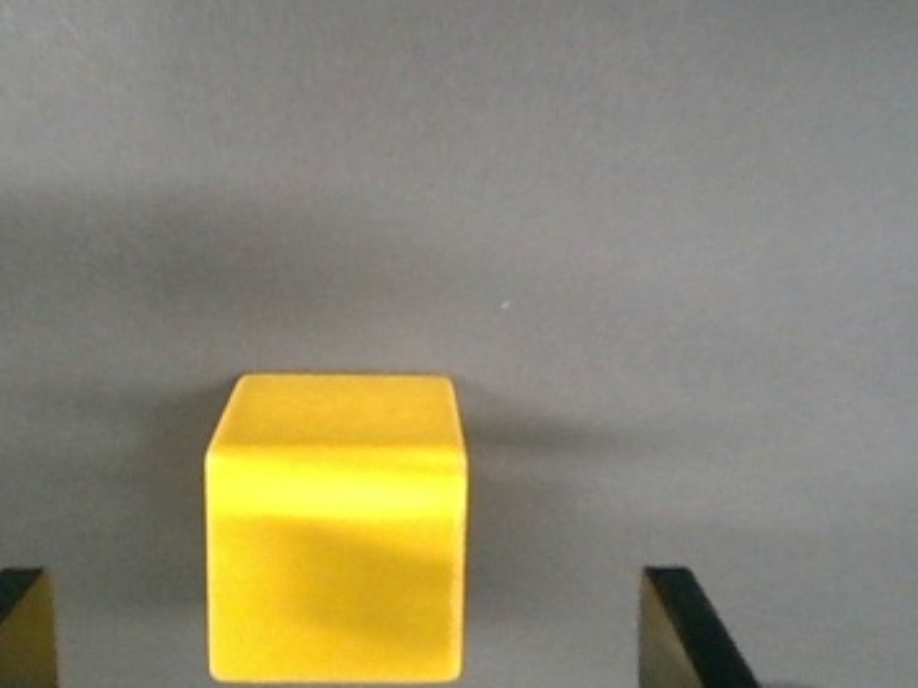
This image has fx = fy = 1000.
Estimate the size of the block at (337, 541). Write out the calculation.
True size ≈ 6.7 cm
Endpoints: (337, 373), (337, 684)
Size in the image = 684 − 373 = 311 px
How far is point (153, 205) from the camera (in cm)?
22.9
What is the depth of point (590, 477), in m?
0.242
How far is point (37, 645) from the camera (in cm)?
14.6
